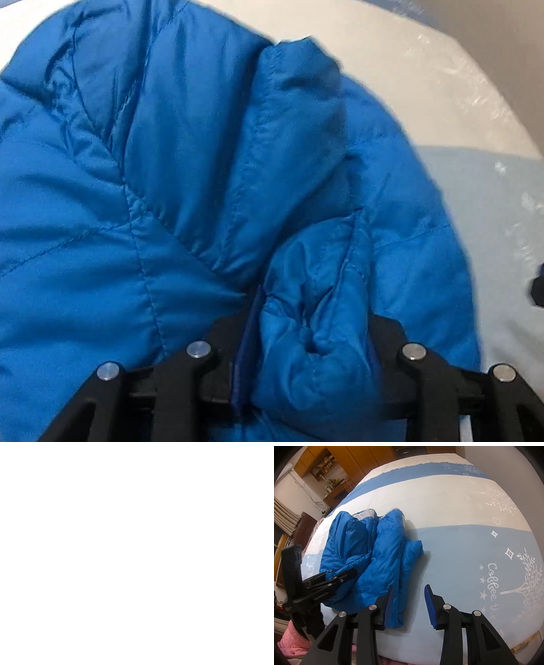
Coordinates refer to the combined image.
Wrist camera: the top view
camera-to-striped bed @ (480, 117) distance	382 mm
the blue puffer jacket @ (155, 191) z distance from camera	112 mm
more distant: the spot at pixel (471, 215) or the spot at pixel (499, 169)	the spot at pixel (499, 169)
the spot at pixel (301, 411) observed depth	69 mm
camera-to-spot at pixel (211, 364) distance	76 mm
